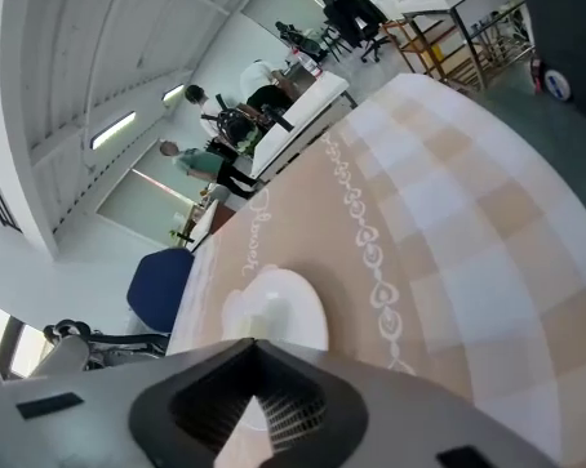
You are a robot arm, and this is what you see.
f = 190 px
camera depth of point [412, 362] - 8.8 cm
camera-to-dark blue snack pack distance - not in frame
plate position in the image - [285, 306]
